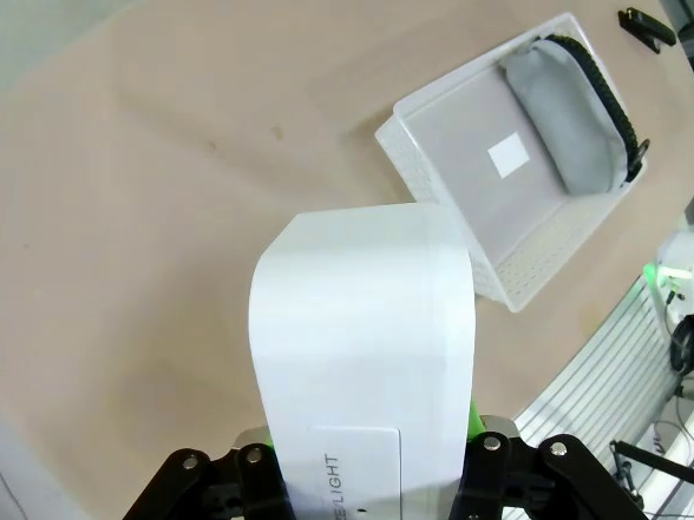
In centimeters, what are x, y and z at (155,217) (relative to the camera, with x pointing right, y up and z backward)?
(-16.5, 3.8, -34.1)

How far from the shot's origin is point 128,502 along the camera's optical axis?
1.080ft

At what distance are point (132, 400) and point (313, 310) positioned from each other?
0.34 meters

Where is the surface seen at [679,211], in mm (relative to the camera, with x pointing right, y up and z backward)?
(574, 93, -581)

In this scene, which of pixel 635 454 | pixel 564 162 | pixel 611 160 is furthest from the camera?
pixel 635 454

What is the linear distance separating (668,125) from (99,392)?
2.930ft

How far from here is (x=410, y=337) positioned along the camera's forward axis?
7.9 centimetres

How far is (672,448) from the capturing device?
2.253 ft

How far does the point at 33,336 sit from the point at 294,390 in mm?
350

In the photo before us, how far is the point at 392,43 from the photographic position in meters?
0.41

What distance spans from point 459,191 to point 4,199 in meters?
0.45

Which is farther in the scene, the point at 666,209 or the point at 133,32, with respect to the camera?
the point at 666,209

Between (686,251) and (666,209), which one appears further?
(686,251)

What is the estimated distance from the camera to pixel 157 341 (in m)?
0.34

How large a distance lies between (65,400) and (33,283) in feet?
0.36

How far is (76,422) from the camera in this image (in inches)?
12.48

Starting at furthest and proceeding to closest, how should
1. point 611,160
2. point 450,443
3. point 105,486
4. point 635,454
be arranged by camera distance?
point 635,454 > point 611,160 > point 105,486 > point 450,443

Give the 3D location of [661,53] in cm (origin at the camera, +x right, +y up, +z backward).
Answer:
(57.9, 39.5, -57.4)

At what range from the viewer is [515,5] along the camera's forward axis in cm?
45.9

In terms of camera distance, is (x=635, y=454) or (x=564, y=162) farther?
(x=635, y=454)

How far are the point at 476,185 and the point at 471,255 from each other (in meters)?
0.10

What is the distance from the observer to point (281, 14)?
1.213 ft

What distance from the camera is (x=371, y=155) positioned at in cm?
40.1
